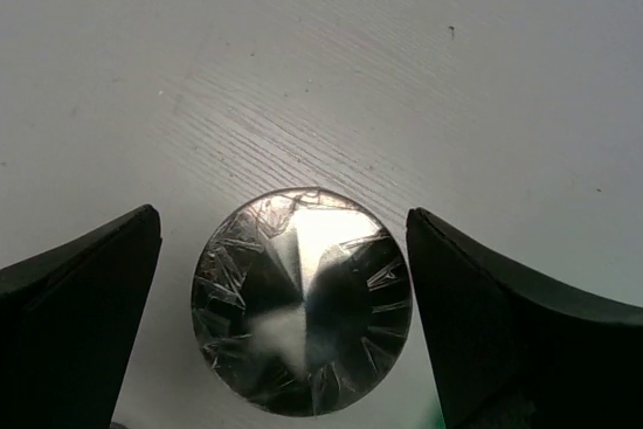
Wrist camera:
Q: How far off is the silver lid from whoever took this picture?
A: 0.14 metres
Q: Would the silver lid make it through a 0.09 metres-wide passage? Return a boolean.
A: true
